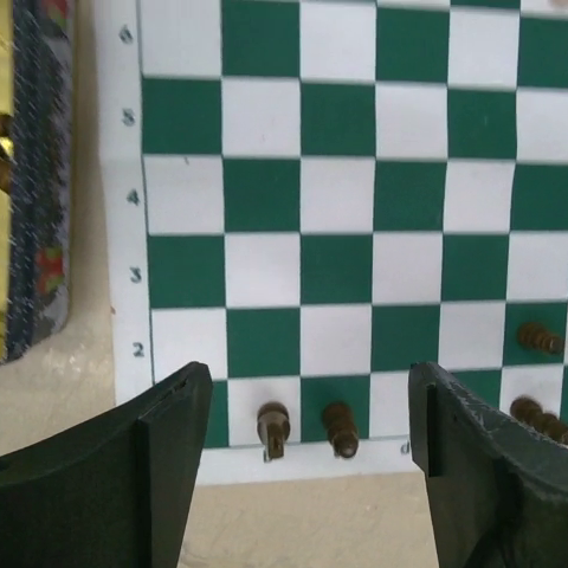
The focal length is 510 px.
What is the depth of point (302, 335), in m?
0.263
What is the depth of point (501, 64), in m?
0.257
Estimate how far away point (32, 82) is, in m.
0.191
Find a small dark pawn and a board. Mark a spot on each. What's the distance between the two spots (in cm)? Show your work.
Small dark pawn: pixel (535, 337), depth ≈ 26.6 cm
Board: pixel (417, 174), depth ≈ 25.9 cm
Difference across the image ≈ 10.5 cm
Depth difference = 26.6 - 25.9 = 0.7 cm
Straight-line distance = sqrt(difference across the image^2 + depth difference^2) = sqrt(10.5^2 + 0.7^2) = 10.5 cm
